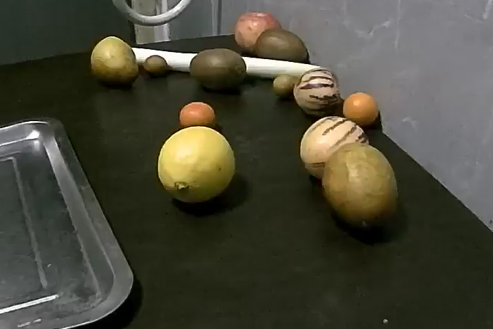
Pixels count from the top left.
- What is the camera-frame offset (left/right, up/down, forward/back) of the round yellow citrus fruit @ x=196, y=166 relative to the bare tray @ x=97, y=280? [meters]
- right: 0.065 metres, up: 0.077 metres and forward: 0.039 metres
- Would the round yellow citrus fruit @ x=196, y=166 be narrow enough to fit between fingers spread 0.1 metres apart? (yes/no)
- yes
